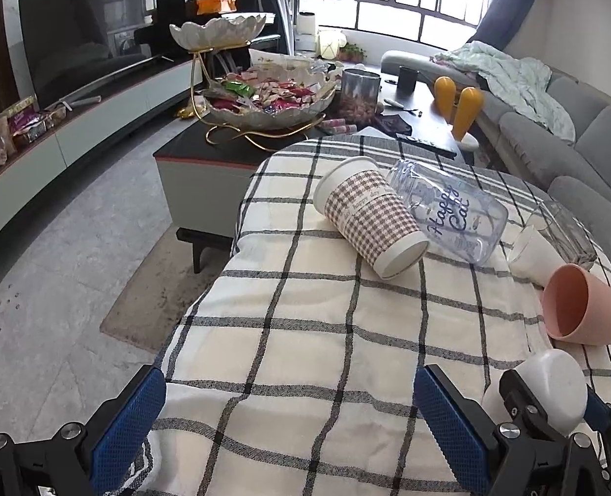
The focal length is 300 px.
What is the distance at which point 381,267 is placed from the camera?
230 millimetres

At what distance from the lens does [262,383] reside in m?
0.181

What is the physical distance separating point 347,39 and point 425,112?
3.819 m

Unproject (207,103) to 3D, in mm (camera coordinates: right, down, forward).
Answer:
(-194, -301, 543)

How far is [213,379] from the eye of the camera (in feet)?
0.590

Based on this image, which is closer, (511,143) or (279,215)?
(279,215)

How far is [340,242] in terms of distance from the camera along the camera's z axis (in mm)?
280

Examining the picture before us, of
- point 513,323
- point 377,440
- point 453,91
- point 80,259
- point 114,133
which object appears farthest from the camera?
point 114,133

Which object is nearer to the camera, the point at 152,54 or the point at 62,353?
the point at 62,353

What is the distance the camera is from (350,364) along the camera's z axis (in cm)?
19.5

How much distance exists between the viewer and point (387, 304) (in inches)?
9.23

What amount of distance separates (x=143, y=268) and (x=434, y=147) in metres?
0.922

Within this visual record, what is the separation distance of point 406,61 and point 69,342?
2687mm

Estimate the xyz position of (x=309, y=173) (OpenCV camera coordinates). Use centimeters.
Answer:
(0.6, -9.2, 36.4)

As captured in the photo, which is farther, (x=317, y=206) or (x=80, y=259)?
(x=80, y=259)

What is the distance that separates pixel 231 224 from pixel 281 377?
1.728 feet

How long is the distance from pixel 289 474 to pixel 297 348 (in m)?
0.088

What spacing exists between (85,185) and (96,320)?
90.8 centimetres

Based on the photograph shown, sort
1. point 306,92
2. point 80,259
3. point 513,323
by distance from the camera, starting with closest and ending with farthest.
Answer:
1. point 513,323
2. point 306,92
3. point 80,259

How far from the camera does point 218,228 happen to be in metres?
0.691

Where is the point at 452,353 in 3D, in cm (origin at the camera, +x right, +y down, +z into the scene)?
(11.7, 7.9, 20.6)

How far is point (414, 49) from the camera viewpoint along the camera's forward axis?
3.531 m

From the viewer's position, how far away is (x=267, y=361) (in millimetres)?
193
